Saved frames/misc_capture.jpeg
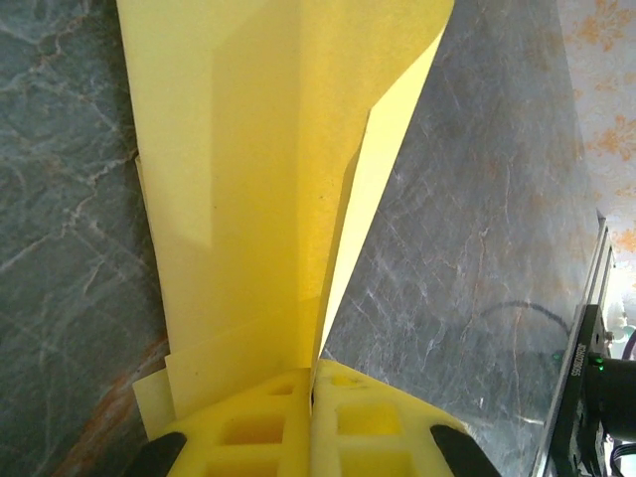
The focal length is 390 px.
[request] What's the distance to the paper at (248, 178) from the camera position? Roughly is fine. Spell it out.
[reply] Ninety-one millimetres
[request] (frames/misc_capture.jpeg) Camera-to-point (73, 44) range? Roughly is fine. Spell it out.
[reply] Seventy-one millimetres
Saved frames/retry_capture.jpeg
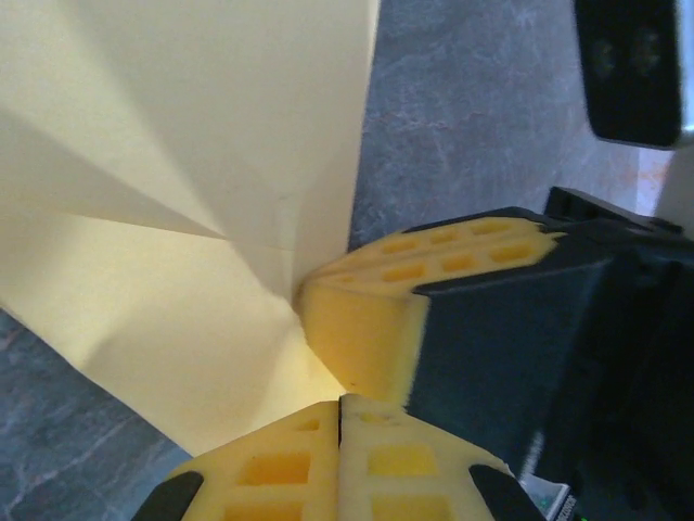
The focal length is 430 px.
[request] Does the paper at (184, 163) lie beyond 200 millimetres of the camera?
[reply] No
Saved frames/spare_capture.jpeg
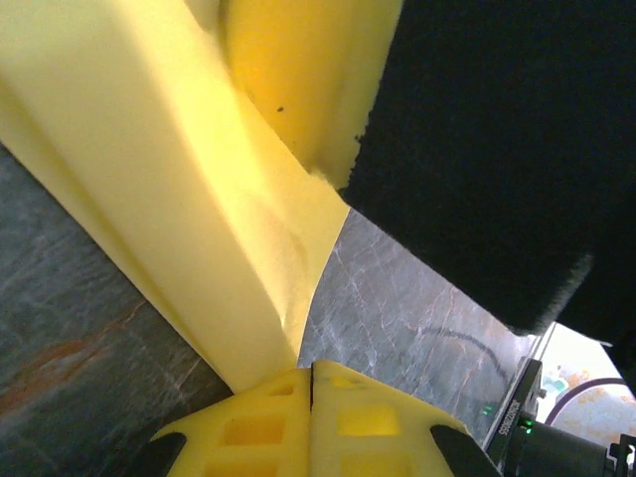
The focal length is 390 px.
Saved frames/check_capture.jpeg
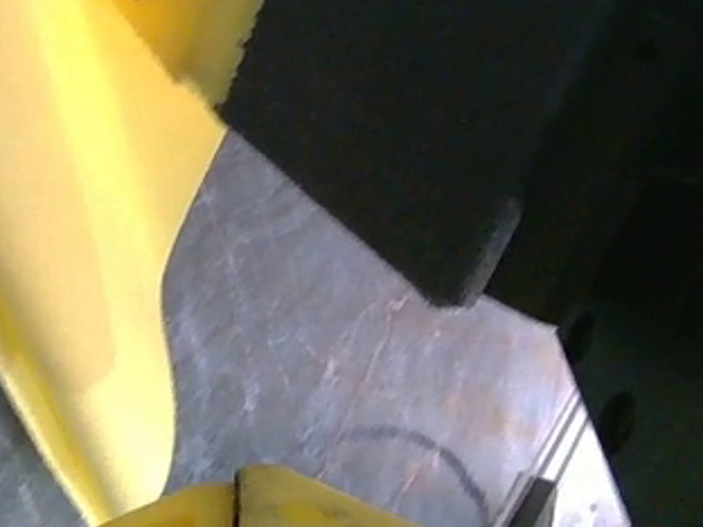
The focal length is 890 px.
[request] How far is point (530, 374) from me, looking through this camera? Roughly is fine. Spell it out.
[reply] Four hundred fifteen millimetres
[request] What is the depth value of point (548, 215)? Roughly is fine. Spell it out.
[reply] Ninety-eight millimetres
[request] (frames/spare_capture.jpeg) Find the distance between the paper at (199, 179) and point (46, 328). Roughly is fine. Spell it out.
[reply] Thirty-two millimetres
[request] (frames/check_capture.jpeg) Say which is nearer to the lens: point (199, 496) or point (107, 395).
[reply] Point (199, 496)
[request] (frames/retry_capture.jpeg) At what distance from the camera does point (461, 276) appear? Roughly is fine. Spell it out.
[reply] Ninety-two millimetres
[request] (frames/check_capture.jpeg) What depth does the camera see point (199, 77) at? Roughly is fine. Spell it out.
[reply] Eighty-seven millimetres
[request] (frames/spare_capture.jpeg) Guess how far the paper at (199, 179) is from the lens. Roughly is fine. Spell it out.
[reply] Sixty-eight millimetres
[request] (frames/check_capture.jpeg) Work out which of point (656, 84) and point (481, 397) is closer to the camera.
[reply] Point (656, 84)
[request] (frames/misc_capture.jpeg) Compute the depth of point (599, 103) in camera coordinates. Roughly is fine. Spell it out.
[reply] Four hundred ninety-nine millimetres
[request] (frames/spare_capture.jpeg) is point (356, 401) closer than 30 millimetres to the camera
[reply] No
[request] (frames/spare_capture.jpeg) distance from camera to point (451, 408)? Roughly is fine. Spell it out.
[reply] Two hundred two millimetres
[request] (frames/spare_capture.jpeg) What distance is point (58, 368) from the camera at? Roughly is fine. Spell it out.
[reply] Fifty-five millimetres
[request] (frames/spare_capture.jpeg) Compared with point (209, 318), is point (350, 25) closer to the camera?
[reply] Yes
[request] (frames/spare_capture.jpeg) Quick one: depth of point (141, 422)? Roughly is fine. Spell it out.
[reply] Sixty-six millimetres
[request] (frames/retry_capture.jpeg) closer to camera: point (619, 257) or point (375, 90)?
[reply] Point (619, 257)
